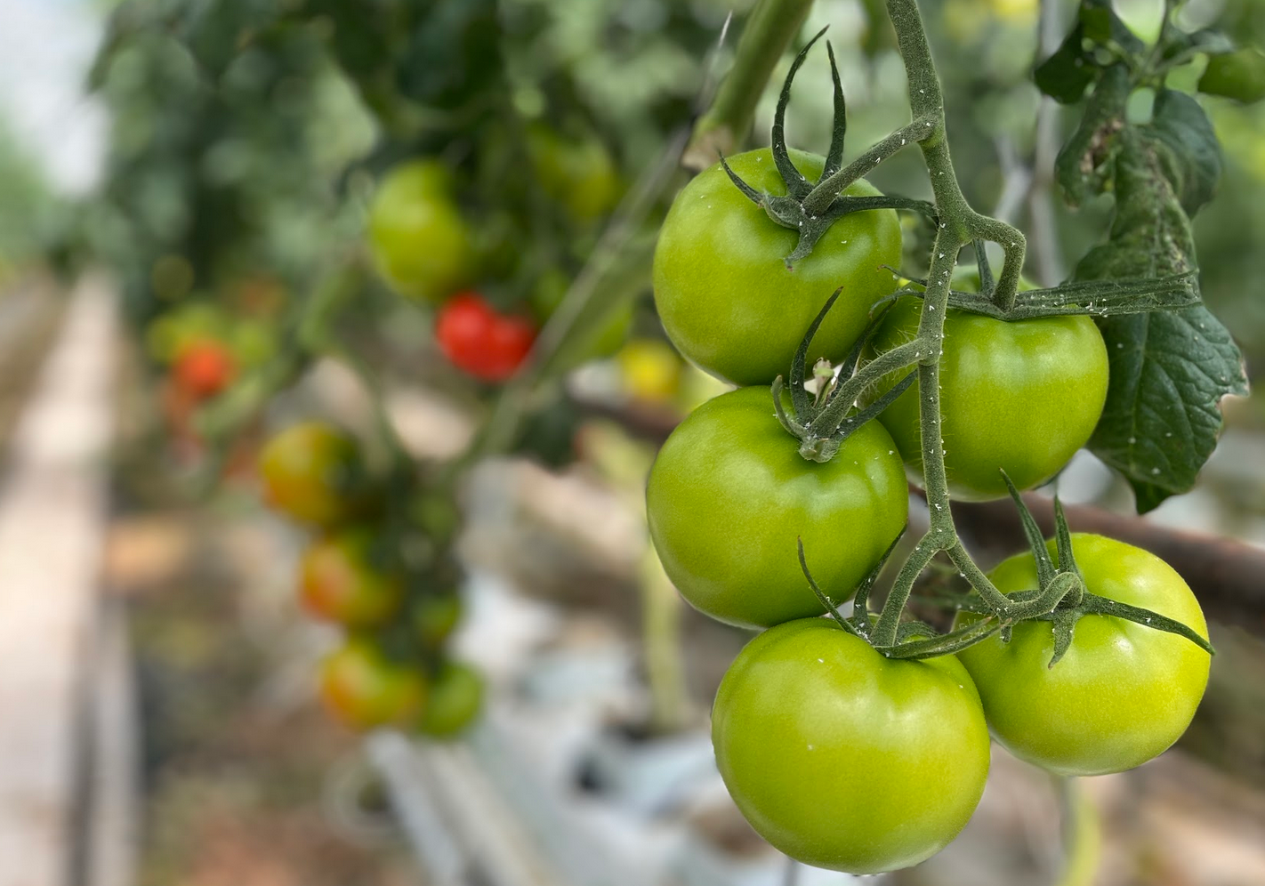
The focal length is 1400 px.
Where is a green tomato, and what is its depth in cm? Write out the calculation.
Pixel: (849, 747)
Opposite edges: (717, 691), (978, 802)
Apparent size = sqrt((978 - 717)**2 + (802 - 691)**2) = 284 px
Physical size ~ 7.1 cm
Distance = focal length * physical size / apparent size = 1400 * 7.1 / 284 = 35.0 cm
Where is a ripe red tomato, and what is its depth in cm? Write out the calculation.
Pixel: (482, 337)
Opposite edges: (439, 314), (525, 358)
Apparent size = sqrt((525 - 439)**2 + (358 - 314)**2) = 97 px
Physical size ~ 5.1 cm
Distance = focal length * physical size / apparent size = 1400 * 5.1 / 97 = 73.6 cm
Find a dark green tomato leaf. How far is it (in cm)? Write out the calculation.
Pixel: (1156, 343)
Opposite edges: (1141, 126), (1168, 495)
Apparent size = sqrt((1168 - 1141)**2 + (495 - 126)**2) = 370 px
Physical size ~ 10.8 cm
Distance = focal length * physical size / apparent size = 1400 * 10.8 / 370 = 40.9 cm
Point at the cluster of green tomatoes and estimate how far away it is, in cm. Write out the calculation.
Pixel: (758, 499)
Opposite edges: (733, 159), (980, 793)
Apparent size = sqrt((980 - 733)**2 + (793 - 159)**2) = 680 px
Physical size ~ 17.7 cm
Distance = focal length * physical size / apparent size = 1400 * 17.7 / 680 = 36.4 cm
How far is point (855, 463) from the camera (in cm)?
36.8
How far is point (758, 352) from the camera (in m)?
0.378
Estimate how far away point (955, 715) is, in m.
0.351
